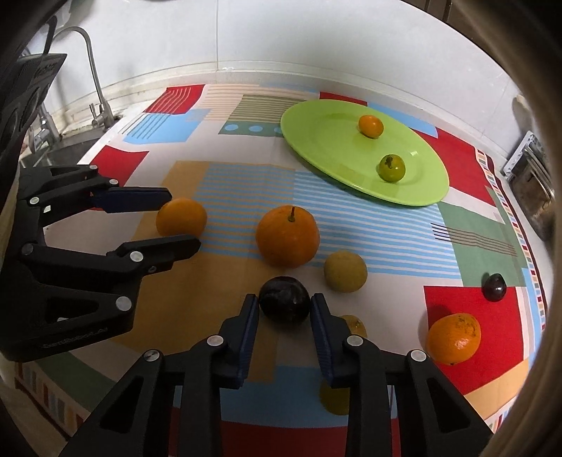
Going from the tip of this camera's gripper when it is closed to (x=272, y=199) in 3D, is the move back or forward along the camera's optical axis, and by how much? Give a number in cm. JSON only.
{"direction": "forward", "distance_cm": 4.7}

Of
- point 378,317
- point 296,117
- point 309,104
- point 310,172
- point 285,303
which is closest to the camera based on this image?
point 285,303

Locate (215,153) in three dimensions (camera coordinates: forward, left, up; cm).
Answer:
(20.5, 7.2, 9.2)

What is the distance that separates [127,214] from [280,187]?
14.2 cm

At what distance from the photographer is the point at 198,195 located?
17.2 centimetres

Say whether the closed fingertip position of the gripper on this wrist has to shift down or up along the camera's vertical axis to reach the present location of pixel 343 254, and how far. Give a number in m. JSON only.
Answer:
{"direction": "up", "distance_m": 0.028}

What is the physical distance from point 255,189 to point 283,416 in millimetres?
169

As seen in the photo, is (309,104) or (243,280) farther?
(309,104)

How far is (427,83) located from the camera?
0.833 ft

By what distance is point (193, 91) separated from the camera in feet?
0.952

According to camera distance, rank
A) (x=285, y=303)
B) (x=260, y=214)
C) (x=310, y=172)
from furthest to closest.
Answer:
(x=310, y=172), (x=260, y=214), (x=285, y=303)

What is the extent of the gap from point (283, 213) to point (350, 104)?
0.871 ft

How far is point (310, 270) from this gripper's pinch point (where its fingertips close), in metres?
0.029

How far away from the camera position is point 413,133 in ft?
0.830

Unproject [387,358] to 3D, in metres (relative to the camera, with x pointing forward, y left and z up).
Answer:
(0.069, -0.041, -0.046)

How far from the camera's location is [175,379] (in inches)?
2.41

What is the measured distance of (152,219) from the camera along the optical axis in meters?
0.155

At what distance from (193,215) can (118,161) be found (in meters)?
0.173

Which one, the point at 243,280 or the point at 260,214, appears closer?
the point at 243,280

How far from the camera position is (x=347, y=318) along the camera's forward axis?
0.366 feet

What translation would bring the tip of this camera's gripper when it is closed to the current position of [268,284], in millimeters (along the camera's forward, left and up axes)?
(-13, 10, 13)

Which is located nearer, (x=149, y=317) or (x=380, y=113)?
(x=149, y=317)

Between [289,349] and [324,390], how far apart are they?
3.3 cm

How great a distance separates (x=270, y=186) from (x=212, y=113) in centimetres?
18.2

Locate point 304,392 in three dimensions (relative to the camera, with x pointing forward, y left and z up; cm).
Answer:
(10.2, -1.1, -8.6)

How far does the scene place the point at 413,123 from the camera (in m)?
0.303

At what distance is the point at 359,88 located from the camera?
0.949 ft
